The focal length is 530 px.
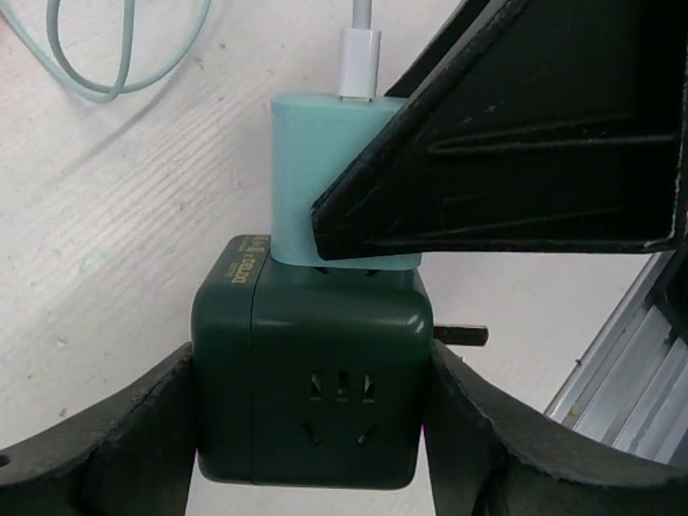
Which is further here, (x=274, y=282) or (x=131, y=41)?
(x=131, y=41)

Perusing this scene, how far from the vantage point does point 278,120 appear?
128mm

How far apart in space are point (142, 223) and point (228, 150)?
5.4cm

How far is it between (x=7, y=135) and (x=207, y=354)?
16.7cm

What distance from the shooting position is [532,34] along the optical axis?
106mm

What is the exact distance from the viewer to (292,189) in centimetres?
13.2

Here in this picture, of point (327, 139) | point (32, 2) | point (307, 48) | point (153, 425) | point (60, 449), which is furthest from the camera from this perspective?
point (307, 48)

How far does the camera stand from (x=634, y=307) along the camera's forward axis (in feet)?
1.123

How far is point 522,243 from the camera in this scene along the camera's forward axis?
0.121 metres

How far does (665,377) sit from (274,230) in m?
0.316

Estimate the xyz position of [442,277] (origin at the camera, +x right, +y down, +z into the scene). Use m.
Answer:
(0.054, 0.011, 0.293)

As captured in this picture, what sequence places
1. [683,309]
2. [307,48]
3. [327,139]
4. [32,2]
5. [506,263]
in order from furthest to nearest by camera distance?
1. [683,309]
2. [506,263]
3. [307,48]
4. [32,2]
5. [327,139]

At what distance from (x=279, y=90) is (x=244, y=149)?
37 mm

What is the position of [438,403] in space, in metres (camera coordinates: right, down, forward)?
(0.022, 0.034, 0.122)

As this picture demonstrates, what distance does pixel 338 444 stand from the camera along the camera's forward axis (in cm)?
13.1

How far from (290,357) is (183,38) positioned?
19.7 cm

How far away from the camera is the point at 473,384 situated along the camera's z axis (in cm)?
10.8

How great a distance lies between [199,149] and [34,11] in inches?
3.59

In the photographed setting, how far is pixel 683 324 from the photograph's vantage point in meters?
0.343

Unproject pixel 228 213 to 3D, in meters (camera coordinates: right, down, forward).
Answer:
(-0.055, -0.022, 0.255)

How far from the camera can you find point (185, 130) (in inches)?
9.92

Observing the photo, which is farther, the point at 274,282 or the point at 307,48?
the point at 307,48
